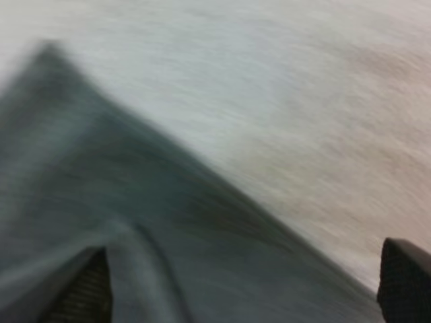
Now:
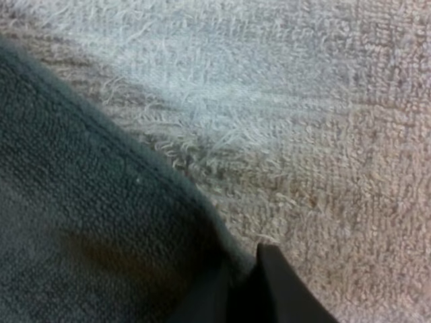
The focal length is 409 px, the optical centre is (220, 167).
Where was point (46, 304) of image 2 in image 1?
out of view
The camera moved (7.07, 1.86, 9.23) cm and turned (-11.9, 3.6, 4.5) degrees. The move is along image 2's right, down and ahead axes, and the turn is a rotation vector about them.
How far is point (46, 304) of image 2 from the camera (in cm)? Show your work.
Match in image 1: out of view, so can't triangulate
Depth by eye ≈ 15.1 cm
